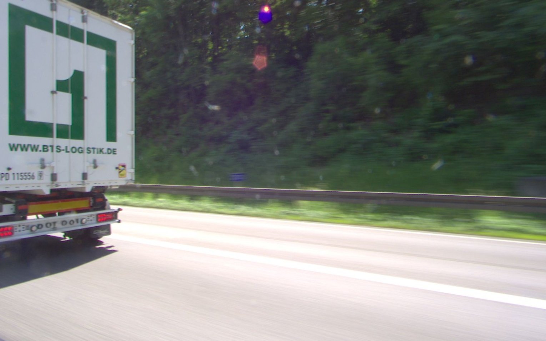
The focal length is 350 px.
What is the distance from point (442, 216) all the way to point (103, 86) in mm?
8085

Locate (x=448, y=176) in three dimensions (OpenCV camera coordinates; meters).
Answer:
(5.52, 0.17, 11.52)

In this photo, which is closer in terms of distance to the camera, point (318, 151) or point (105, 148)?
point (105, 148)

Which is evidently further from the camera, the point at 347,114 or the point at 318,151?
the point at 347,114

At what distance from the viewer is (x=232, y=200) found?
12.8 m

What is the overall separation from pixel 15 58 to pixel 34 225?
2.14 meters

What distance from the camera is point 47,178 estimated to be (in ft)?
14.8

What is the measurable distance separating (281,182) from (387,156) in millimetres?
4056

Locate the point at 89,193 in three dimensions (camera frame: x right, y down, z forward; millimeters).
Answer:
(-3137, 380, 5766)

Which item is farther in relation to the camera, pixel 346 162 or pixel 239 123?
pixel 239 123

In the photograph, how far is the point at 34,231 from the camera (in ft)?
15.2

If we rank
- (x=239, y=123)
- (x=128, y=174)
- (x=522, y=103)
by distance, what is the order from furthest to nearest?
(x=239, y=123), (x=522, y=103), (x=128, y=174)

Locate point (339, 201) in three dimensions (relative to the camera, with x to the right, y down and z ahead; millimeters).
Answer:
(1778, 795, 9678)

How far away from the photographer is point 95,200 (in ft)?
17.9

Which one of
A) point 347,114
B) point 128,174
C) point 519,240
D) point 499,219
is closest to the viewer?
point 128,174

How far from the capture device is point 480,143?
1219cm

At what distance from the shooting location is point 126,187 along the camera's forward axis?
19.0 ft

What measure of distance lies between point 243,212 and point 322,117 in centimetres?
977

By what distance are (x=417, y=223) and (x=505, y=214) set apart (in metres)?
2.33

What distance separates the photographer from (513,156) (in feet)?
36.3

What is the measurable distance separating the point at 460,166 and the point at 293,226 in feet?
22.2

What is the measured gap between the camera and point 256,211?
34.3ft

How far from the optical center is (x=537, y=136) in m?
11.6
